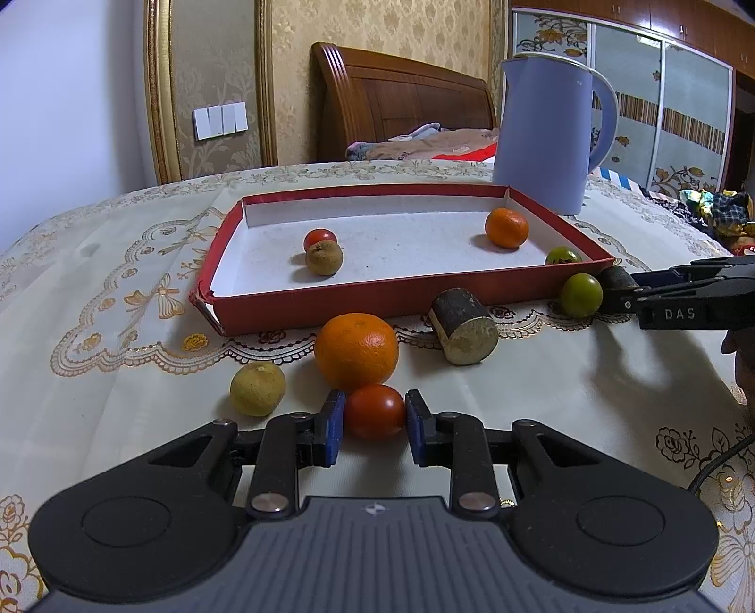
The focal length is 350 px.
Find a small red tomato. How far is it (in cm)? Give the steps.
Position in the image: (373, 413)
Edge pixels: (374, 384), (374, 440)
Size in the image = 440 - 384 = 56 px
Actual size ≈ 2.4 cm
Depth = focal length · actual size / size in the image = 350 · 2.4 / 56 = 15.0 cm
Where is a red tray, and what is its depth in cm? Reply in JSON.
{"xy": [413, 241], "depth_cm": 33.1}
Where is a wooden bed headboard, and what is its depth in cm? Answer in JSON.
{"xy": [378, 96], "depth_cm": 125.8}
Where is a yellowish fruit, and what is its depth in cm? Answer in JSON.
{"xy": [258, 386], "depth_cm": 15.8}
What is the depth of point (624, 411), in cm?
16.6
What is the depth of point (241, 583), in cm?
3.8
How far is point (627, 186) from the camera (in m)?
1.537
